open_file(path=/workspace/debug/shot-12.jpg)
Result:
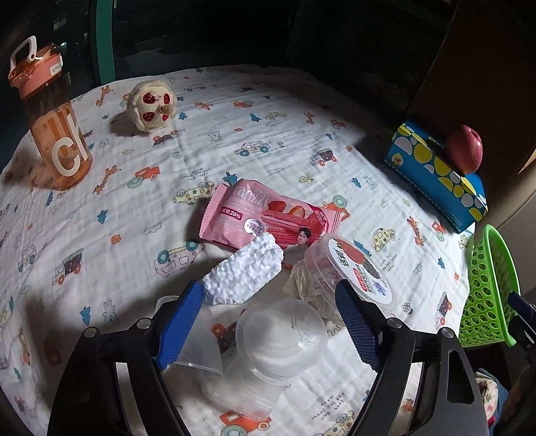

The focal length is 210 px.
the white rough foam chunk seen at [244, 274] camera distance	13.5 centimetres
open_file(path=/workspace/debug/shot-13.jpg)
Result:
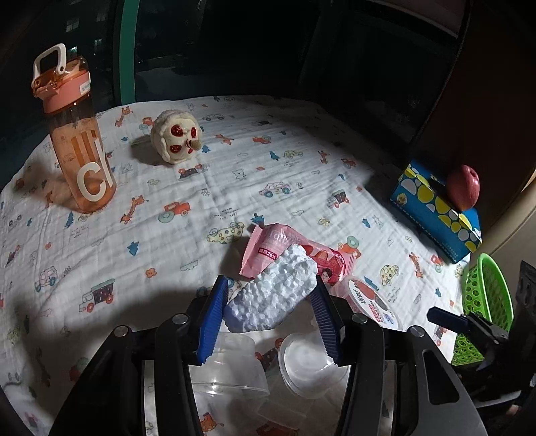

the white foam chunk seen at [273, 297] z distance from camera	10.4 centimetres
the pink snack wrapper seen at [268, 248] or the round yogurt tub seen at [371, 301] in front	The round yogurt tub
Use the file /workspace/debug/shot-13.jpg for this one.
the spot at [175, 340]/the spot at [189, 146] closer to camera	The spot at [175, 340]
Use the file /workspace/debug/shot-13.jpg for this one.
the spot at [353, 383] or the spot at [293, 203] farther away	The spot at [293, 203]
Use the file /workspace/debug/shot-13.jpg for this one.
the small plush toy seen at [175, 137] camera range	26.4 centimetres
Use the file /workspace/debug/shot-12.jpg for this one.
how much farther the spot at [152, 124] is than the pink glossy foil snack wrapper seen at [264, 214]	5.2 centimetres
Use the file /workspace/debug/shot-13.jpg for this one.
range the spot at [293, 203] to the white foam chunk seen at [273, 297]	21.7 centimetres
